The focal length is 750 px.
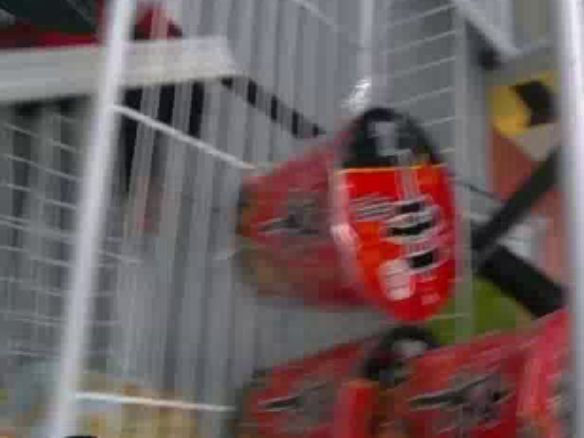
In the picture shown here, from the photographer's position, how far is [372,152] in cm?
46.5

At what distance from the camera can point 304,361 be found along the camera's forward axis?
48.0 centimetres

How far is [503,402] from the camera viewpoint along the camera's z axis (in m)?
0.346

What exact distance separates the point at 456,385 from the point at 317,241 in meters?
0.121

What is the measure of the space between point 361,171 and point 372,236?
0.040m

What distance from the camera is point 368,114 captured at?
46.7 centimetres

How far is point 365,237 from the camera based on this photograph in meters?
0.445

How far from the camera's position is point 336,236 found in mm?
432

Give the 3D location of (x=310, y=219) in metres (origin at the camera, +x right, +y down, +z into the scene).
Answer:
(0.012, 0.000, 0.448)

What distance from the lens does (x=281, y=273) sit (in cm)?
48.2

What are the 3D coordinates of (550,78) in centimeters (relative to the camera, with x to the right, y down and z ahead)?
(61.4, -33.6, 171.9)

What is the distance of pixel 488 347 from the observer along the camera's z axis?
0.383 meters

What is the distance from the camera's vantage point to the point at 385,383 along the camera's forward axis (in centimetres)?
41.8

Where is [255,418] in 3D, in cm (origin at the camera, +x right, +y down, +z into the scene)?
(-2.2, 12.3, 46.8)
